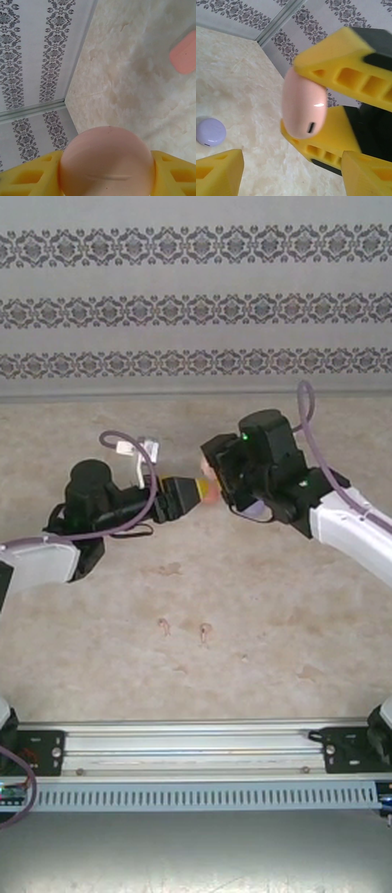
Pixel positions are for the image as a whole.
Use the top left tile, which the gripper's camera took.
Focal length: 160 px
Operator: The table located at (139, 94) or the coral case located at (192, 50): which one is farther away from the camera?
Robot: The table.
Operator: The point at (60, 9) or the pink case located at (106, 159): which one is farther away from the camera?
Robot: The point at (60, 9).
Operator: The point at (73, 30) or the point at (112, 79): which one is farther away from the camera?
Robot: The point at (73, 30).
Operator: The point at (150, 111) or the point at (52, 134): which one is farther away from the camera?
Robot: The point at (52, 134).
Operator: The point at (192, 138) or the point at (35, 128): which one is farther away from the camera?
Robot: The point at (35, 128).
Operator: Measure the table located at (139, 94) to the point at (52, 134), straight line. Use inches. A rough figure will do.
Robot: 21 inches.
